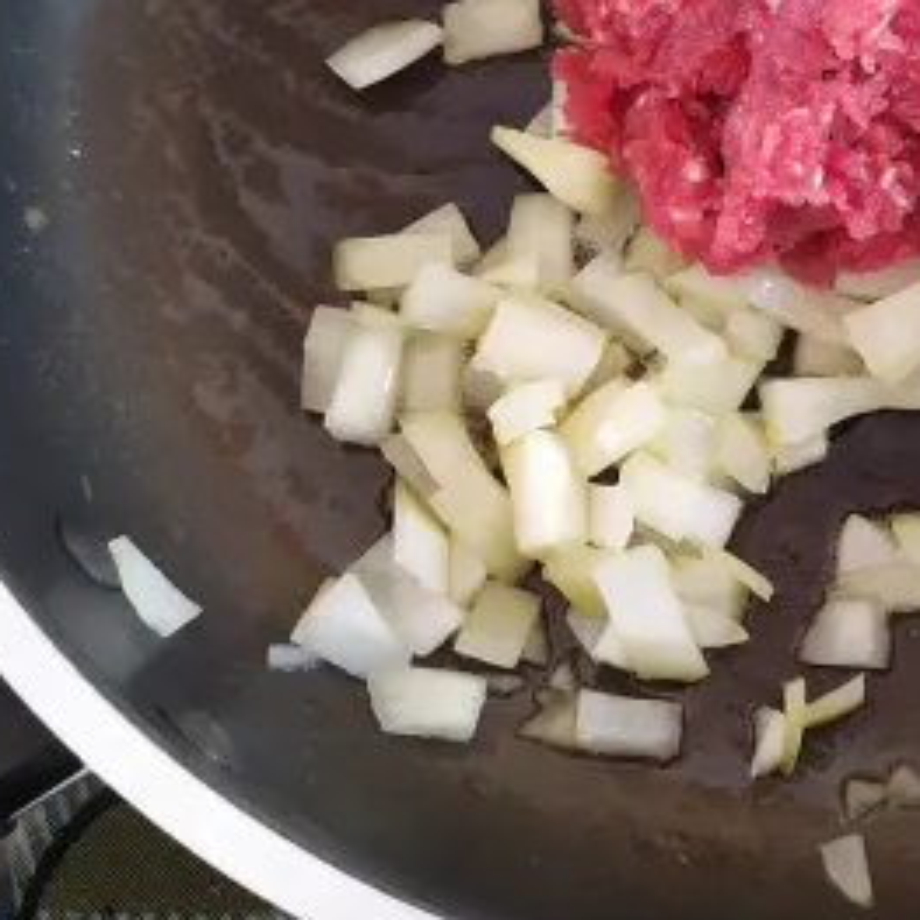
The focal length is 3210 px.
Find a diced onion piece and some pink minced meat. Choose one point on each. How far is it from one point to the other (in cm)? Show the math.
Diced onion piece: at (564, 169), depth ≈ 41.6 cm
Pink minced meat: at (872, 33), depth ≈ 38.4 cm
Gap across the image ≈ 4.4 cm
Depth gap = 41.6 - 38.4 = 3.2 cm
Distance = sqrt(gap across the image^2 + depth gap^2) = sqrt(4.4^2 + 3.2^2) = 5.4 cm
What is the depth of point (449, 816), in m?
0.390
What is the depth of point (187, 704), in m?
0.389
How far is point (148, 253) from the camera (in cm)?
41.9
